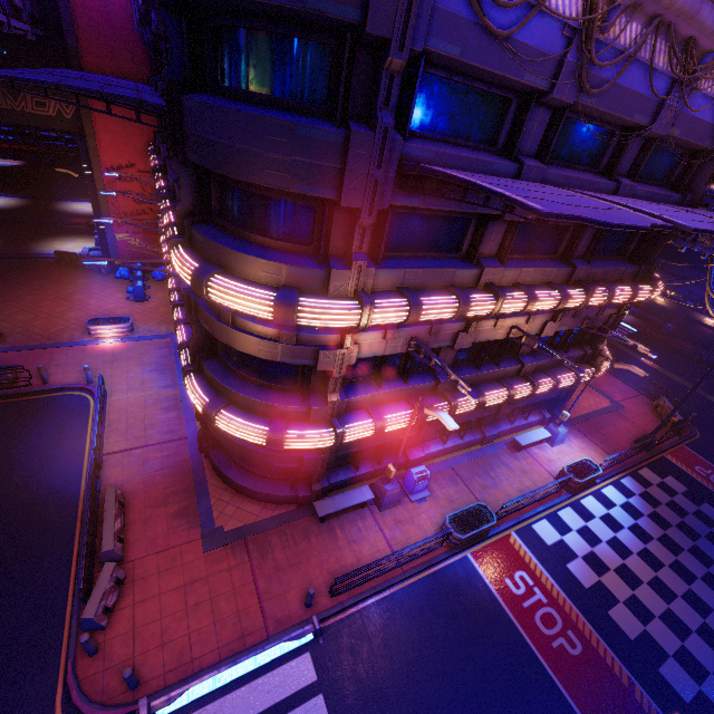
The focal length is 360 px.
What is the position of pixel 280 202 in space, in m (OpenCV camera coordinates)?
(-1.89, -3.81, 8.81)

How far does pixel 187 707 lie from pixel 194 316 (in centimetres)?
1090

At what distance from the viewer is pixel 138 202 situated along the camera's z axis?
26156mm

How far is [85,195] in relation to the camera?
140 ft

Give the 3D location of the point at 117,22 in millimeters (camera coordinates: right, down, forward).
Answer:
(-13972, -19508, 20844)

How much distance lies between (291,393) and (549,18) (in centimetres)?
1156

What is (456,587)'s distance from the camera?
13203 millimetres

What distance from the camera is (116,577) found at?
36.1 feet

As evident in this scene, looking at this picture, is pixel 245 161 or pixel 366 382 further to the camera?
pixel 366 382

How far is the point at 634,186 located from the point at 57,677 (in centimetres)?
2305

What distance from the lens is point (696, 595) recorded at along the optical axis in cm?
1464

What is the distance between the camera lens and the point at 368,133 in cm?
742

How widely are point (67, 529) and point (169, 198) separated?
1266cm

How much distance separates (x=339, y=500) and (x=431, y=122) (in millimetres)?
13001

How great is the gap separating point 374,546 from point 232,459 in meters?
6.64

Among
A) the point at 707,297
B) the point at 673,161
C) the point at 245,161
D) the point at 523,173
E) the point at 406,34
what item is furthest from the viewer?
the point at 707,297

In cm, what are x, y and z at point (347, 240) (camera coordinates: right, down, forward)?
(-24, -299, 916)

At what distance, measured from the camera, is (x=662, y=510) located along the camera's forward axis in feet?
59.4

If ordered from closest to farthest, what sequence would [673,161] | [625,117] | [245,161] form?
[245,161] → [625,117] → [673,161]

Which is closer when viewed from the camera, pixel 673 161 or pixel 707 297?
pixel 673 161

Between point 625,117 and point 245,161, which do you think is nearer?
point 245,161

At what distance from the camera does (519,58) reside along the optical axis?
820cm

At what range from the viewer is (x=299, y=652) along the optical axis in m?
10.8
